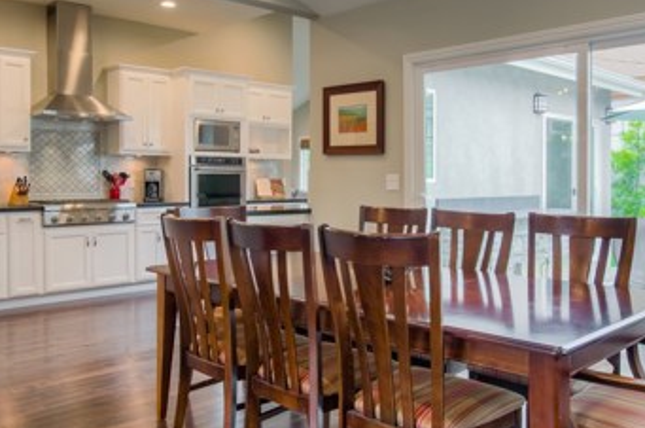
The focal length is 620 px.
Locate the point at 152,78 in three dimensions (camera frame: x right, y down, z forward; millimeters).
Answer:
(-1830, -1460, 6681)

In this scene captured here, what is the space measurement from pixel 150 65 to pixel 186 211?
3.93m

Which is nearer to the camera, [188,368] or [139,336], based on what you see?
[188,368]

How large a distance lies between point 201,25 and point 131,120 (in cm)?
141

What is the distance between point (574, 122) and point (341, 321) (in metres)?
2.49

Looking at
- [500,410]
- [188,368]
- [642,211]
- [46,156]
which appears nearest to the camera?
[500,410]

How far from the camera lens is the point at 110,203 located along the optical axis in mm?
6087

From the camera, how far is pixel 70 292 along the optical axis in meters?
5.91

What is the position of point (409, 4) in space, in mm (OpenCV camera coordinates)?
(644, -1550, 4558)

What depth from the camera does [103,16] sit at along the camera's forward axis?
6591mm

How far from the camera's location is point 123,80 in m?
6.47

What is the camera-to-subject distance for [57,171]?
644cm

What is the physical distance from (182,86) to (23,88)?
1577mm

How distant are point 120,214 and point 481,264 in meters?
4.13

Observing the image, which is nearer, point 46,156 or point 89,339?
point 89,339

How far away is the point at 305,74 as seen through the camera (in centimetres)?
945

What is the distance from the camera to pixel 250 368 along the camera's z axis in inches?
96.2

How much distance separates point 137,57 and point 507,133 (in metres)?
4.44

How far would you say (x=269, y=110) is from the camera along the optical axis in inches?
295

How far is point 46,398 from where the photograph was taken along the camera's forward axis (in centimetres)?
338

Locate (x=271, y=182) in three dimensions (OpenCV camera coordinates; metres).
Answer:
(-0.64, -0.40, 7.77)

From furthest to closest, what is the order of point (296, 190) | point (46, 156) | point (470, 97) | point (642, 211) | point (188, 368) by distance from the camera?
1. point (296, 190)
2. point (46, 156)
3. point (470, 97)
4. point (642, 211)
5. point (188, 368)
